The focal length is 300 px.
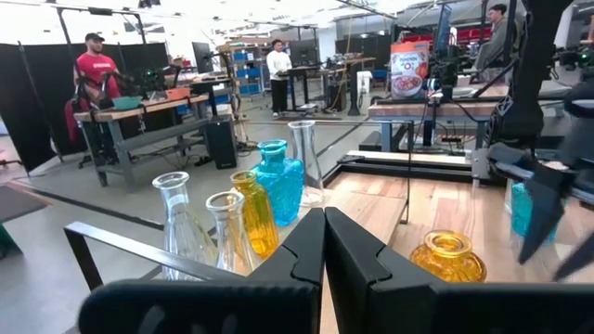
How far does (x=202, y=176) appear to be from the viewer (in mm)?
3406

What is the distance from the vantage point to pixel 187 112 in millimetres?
3888

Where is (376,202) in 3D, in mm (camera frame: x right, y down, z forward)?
(133, 57, 519)

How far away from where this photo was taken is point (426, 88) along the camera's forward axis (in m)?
1.681

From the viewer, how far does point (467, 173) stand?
667 mm

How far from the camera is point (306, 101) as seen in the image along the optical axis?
5698 mm

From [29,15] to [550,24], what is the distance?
211.49 inches

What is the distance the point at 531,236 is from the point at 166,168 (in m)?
3.930

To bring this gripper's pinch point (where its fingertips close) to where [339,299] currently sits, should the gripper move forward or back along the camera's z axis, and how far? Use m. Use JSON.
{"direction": "back", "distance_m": 0.029}

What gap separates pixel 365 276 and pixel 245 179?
0.329m

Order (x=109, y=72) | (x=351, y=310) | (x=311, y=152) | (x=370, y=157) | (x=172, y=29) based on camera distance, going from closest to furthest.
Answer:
1. (x=351, y=310)
2. (x=311, y=152)
3. (x=370, y=157)
4. (x=109, y=72)
5. (x=172, y=29)

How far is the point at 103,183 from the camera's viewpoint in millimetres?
3424

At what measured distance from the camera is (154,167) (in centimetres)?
381.4

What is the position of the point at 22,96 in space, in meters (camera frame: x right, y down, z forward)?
(-3.538, -0.929, 3.812)

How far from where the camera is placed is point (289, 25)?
16.547 ft

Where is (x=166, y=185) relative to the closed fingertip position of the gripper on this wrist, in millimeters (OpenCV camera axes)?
(-141, -4, 188)

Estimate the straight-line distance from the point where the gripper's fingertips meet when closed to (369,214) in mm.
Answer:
391

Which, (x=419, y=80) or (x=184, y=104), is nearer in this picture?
(x=419, y=80)

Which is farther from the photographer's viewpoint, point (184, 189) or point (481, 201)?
point (481, 201)

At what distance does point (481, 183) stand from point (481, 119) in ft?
3.348

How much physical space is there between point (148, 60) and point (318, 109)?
2.850m

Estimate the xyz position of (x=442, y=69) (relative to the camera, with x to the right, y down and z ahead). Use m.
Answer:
(0.755, -0.529, 1.574)

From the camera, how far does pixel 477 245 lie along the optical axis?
1.488 feet

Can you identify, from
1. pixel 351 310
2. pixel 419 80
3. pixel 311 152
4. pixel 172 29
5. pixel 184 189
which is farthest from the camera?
pixel 172 29

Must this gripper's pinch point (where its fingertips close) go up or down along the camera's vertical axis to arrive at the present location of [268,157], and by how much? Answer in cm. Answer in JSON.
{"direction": "up", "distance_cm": 3.7}

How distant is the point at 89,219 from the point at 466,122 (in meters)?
3.016

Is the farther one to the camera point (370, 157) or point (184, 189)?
point (370, 157)
